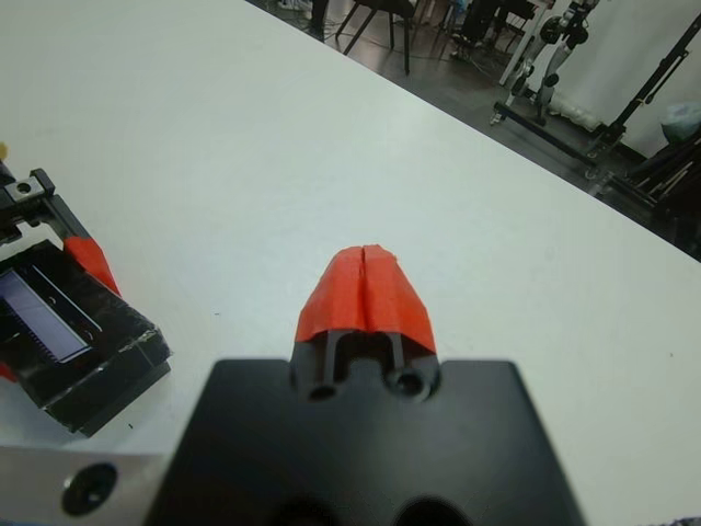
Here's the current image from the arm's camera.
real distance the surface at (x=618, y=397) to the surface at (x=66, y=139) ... 53 cm
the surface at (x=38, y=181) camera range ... 18 cm
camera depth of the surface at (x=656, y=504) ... 21 cm
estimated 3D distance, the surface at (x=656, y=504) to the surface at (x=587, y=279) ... 21 cm
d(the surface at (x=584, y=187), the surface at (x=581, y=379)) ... 232 cm
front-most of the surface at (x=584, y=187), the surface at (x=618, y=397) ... the surface at (x=618, y=397)
